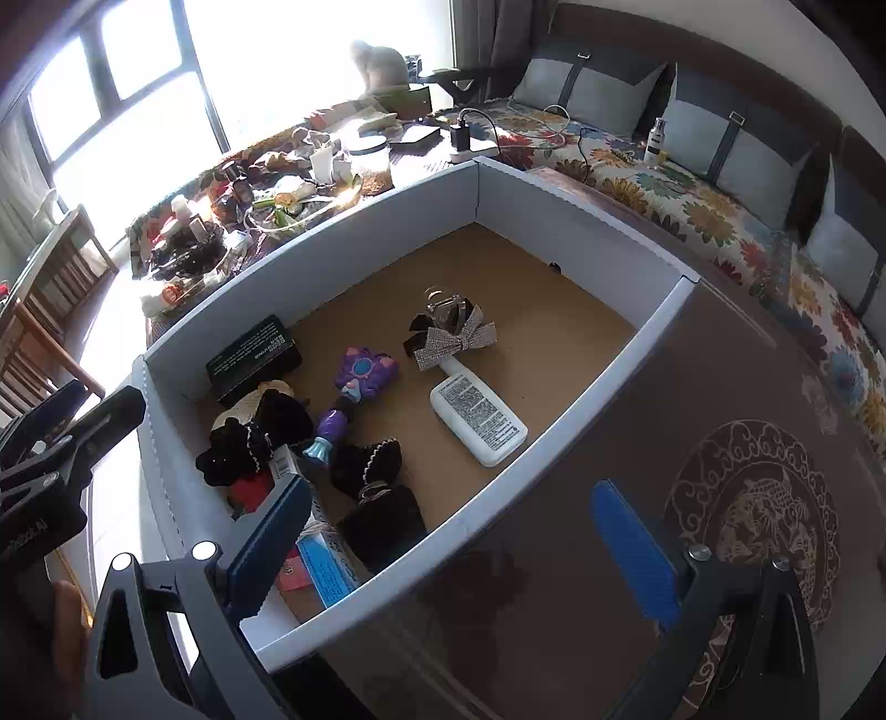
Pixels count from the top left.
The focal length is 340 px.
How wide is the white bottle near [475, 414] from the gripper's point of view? 48 mm
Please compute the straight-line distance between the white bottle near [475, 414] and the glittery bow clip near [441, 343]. 69 mm
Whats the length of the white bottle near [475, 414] 85 mm
